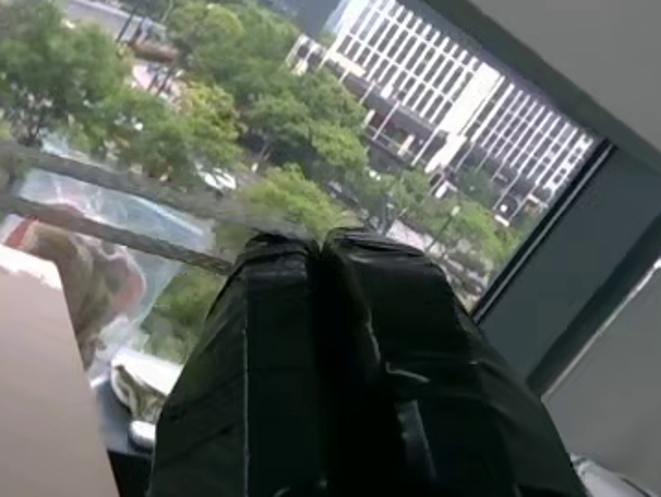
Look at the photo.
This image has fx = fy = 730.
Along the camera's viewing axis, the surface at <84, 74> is 85 centimetres out.
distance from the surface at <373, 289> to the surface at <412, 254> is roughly 1 centimetre
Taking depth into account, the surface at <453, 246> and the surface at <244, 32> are 56 centimetres apart.
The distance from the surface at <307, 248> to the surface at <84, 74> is 85 centimetres.
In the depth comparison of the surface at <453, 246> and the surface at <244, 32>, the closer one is the surface at <244, 32>.
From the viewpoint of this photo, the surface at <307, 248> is 9 centimetres away.
